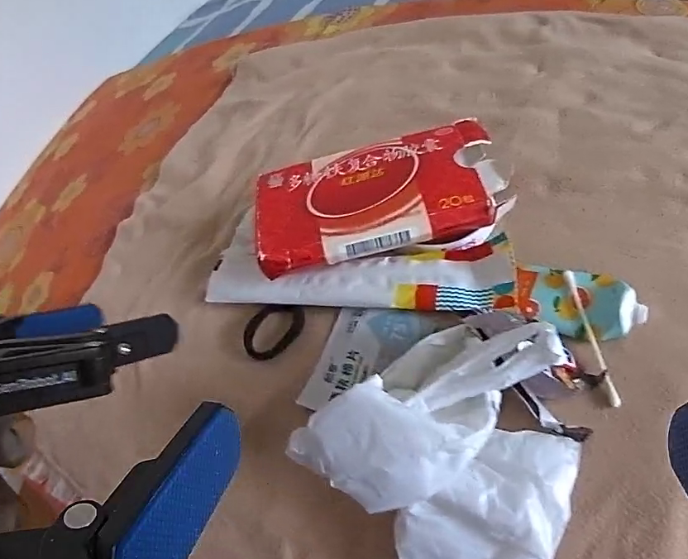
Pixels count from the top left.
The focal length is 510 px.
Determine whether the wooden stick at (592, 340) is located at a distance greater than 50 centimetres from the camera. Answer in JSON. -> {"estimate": false}
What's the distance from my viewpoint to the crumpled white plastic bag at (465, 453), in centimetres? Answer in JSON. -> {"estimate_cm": 17.7}
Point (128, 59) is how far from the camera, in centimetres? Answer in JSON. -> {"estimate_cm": 96.2}
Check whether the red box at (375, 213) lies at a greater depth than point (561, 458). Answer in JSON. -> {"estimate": true}
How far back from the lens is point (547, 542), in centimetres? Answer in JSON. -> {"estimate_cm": 16.6}
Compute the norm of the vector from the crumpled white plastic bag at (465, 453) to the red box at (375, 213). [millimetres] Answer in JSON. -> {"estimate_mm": 148}
